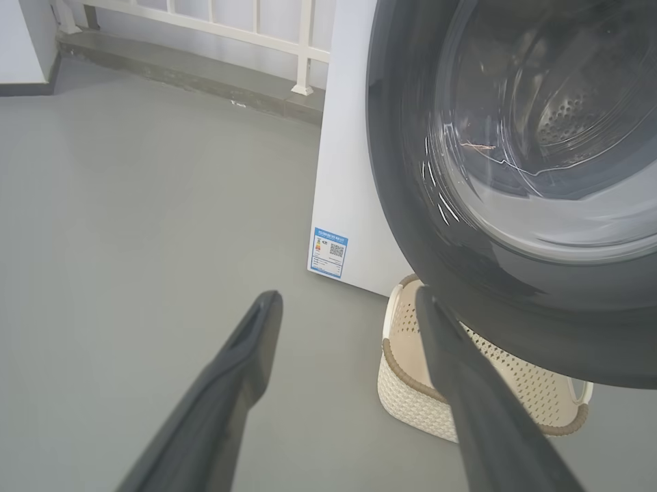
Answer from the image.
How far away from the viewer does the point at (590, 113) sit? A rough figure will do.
approx. 37 cm
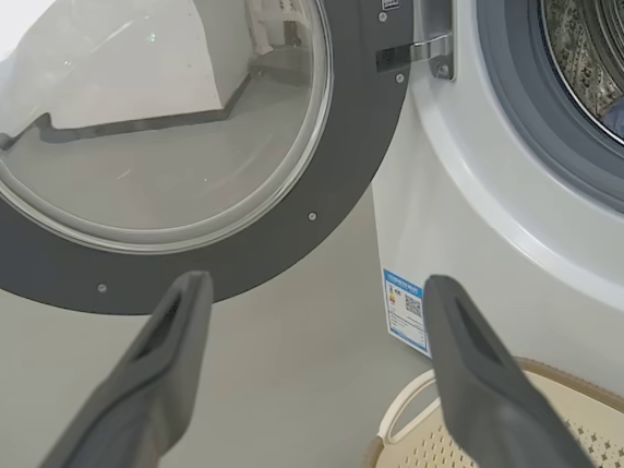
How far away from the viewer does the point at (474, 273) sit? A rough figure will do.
approx. 53 cm
